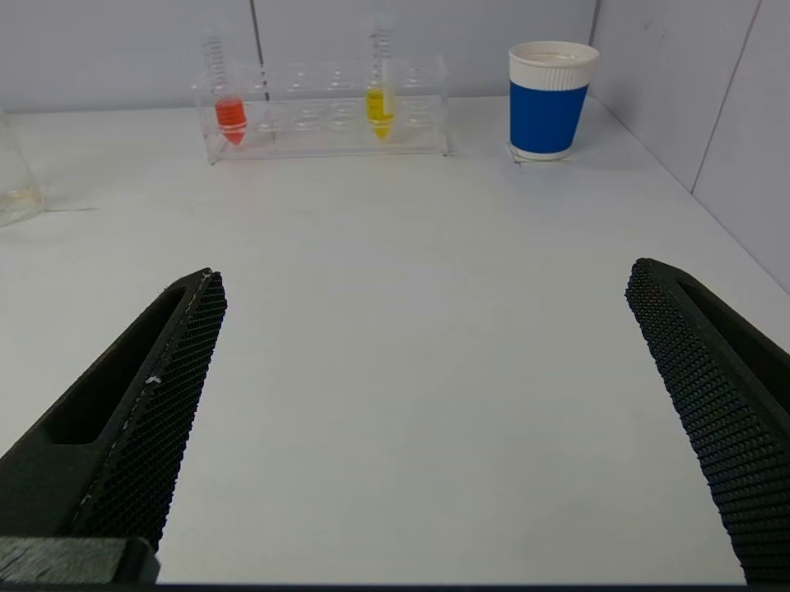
Could you tell me the width of the blue paper cup at (x=550, y=64) (m)? Round it. Just the number.
0.06

Work out how long the blue paper cup at (x=550, y=64) is. Answer in m. Round it. Just the number.
0.11

